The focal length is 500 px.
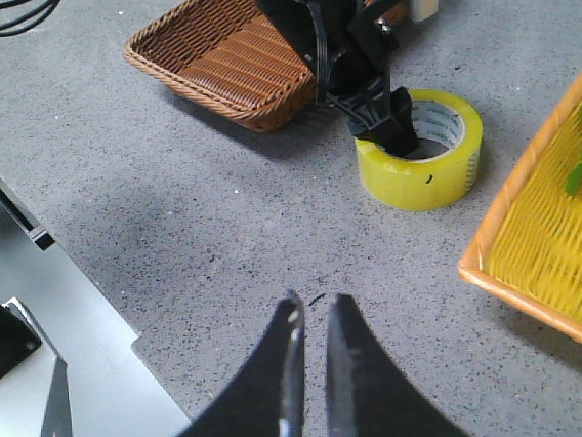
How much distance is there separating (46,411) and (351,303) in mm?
511

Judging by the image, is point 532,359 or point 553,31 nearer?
point 532,359

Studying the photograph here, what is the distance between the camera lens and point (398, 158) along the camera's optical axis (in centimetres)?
44.8

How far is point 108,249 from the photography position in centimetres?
49.4

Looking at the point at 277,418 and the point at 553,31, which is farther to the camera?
the point at 553,31

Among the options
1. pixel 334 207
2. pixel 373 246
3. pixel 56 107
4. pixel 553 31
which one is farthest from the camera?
pixel 56 107

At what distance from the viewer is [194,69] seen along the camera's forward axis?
2.099ft

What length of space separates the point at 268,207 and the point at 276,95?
108 millimetres

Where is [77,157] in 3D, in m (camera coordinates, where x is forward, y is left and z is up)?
(0.590, 0.247, 0.071)

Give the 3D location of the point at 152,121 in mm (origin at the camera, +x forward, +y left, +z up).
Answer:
(605, 166, 116)

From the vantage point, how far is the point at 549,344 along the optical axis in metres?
0.35

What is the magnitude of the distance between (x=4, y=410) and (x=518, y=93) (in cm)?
61.0

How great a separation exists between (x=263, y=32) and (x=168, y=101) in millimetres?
159

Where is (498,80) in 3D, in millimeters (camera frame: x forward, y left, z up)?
(529, -222, 148)

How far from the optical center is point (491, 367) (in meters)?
0.35

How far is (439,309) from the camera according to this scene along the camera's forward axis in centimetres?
38.7

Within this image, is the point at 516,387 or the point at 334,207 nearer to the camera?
the point at 516,387

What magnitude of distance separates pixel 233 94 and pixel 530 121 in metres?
0.33

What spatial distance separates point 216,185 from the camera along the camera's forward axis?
51.8 cm

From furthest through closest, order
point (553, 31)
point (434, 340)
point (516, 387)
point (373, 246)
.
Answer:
point (553, 31) → point (373, 246) → point (434, 340) → point (516, 387)

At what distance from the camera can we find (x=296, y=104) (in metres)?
0.52

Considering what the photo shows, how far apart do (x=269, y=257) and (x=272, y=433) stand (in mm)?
376

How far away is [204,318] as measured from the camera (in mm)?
426
